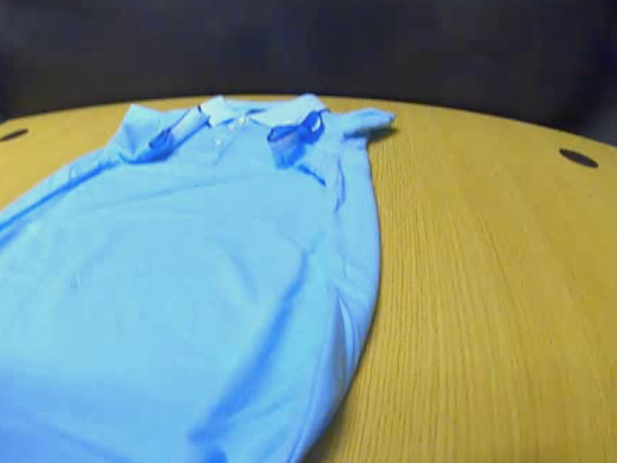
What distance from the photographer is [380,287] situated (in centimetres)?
24.9

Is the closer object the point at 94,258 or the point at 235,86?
the point at 94,258

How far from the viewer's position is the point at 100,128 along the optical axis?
0.567 metres

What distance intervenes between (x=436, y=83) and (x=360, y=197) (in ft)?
1.350

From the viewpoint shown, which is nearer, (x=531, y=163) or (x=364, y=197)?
(x=364, y=197)

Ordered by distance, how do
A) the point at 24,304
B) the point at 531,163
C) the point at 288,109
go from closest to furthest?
the point at 24,304
the point at 531,163
the point at 288,109

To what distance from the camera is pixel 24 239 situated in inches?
11.73

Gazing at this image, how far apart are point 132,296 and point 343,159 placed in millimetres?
235

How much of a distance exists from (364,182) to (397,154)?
109 mm

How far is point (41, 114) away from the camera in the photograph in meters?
0.704

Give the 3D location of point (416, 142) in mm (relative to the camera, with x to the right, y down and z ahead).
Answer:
(121, -114, 481)

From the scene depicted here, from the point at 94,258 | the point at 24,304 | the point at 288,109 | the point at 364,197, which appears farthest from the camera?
the point at 288,109

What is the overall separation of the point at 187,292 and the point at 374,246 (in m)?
0.117

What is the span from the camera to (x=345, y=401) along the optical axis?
179 millimetres

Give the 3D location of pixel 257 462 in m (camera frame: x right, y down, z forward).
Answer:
(-0.016, 0.096, 0.145)

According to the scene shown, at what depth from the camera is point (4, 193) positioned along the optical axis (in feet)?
1.297

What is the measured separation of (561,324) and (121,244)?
28.4 cm

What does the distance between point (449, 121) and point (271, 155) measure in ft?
0.959

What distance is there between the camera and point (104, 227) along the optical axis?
12.15 inches

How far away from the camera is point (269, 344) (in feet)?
0.672

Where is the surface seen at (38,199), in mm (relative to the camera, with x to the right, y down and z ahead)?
(-232, -45, 350)

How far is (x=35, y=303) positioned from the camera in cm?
23.0

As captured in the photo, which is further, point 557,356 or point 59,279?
point 59,279
